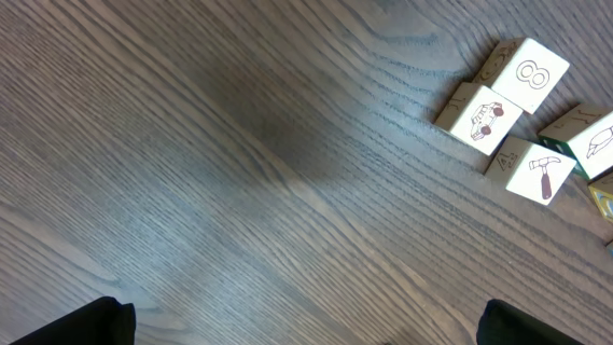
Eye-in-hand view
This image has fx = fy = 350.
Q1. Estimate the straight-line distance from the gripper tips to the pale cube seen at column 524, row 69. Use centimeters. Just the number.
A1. 18.6

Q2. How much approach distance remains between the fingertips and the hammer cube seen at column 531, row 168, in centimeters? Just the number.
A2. 12.3

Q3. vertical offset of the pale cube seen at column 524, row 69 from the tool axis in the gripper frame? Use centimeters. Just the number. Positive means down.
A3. -5.0

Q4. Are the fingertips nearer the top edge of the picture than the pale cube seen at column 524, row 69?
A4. no

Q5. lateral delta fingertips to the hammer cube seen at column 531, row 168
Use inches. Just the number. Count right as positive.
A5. 5.6

